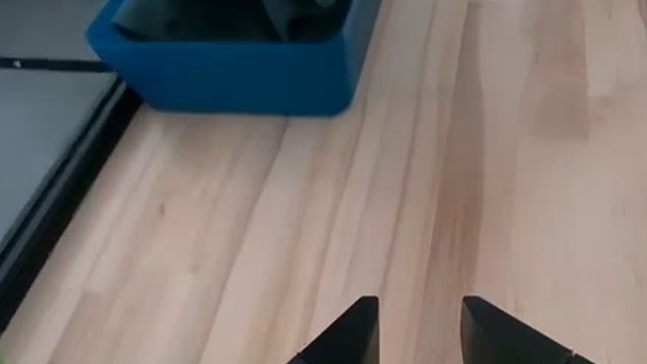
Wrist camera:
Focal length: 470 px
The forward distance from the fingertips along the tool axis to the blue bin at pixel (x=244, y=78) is 24.4cm.
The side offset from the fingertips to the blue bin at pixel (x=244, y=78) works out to 10.3cm left.
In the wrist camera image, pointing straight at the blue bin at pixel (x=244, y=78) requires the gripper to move up.
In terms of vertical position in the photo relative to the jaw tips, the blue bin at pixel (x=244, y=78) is further up.
